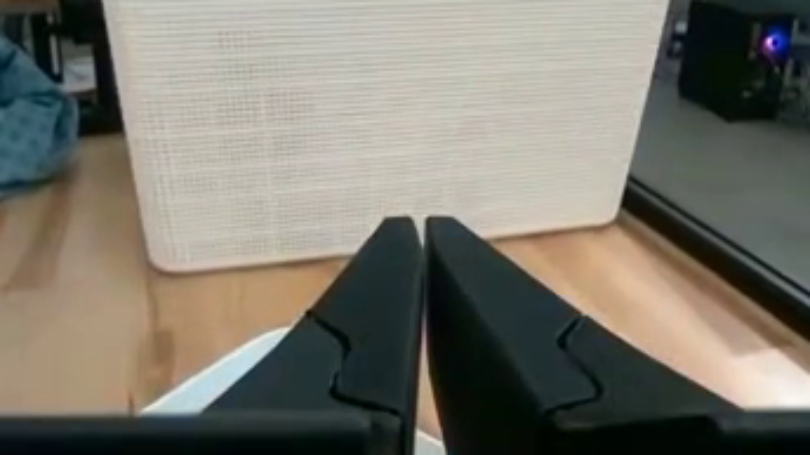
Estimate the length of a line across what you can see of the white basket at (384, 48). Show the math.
Physical size ≈ 33.3 cm
Opposite edges: (119, 84), (649, 75)
Size in the image = √((649 − 119)² + (84 − 75)²) = 530 px
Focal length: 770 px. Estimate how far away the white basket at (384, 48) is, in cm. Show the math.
Depth = focal length × physical size / size in the image = 770 × 33.3 / 530 = 48.4 cm
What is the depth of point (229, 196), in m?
0.468
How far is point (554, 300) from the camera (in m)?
0.079
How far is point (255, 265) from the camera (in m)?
0.495
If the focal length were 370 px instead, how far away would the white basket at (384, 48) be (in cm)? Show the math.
Depth = focal length × physical size / size in the image = 370 × 33.3 / 530 = 23.2 cm
